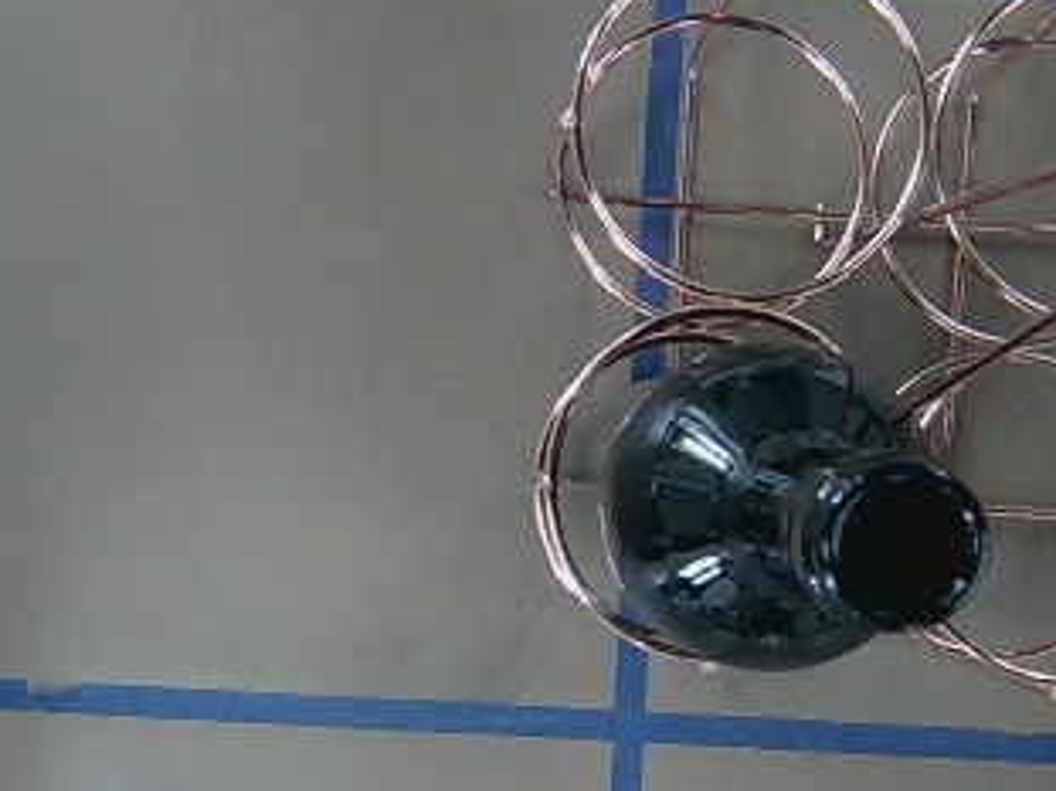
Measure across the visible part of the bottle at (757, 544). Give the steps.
True span ≈ 6.5 cm
Edges: (667, 632), (888, 417)
Span in the image = sqrt((888 - 667)^2 + (632 - 417)^2) = 308 px
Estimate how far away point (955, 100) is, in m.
0.487
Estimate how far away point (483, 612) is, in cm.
49.2
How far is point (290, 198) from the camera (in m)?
0.488
